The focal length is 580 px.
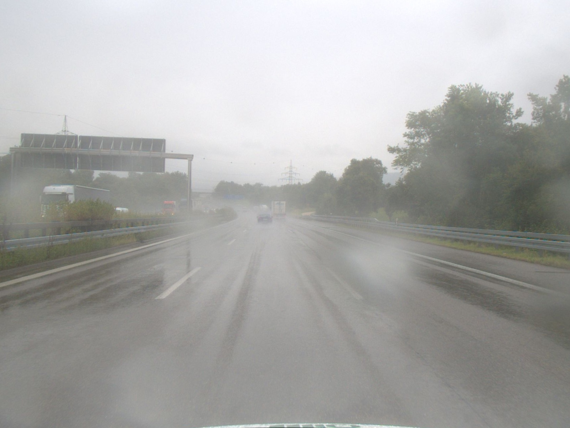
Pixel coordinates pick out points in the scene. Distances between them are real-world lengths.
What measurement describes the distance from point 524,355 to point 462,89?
6475cm

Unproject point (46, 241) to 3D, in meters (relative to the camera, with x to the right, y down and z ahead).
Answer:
(-7.08, 0.79, 17.05)

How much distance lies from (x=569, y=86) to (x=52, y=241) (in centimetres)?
6799

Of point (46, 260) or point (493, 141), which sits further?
point (493, 141)

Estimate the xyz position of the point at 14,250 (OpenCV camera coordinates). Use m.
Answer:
(-7.28, 0.95, 15.51)

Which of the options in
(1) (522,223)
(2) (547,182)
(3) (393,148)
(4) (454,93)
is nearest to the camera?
(1) (522,223)

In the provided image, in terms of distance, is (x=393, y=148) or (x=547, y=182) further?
(x=393, y=148)

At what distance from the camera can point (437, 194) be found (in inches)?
2914

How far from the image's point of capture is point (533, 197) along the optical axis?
44.1 m

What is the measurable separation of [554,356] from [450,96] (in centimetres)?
6389

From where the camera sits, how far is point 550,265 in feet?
58.4

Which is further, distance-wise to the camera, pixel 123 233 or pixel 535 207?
pixel 535 207

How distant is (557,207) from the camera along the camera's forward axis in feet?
131

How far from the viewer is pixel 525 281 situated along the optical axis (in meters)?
13.2

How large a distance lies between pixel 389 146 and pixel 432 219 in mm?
19776

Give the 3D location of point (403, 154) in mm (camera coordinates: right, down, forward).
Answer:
(15545, -7478, 75772)

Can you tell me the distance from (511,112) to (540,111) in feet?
14.9

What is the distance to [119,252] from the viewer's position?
21833 millimetres

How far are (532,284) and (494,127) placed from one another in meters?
45.7

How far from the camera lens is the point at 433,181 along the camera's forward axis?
75.3 m

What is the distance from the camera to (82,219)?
74.6 feet

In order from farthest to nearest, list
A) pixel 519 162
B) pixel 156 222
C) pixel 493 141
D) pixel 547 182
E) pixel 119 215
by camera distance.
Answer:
pixel 493 141
pixel 519 162
pixel 547 182
pixel 156 222
pixel 119 215

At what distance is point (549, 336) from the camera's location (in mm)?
7214
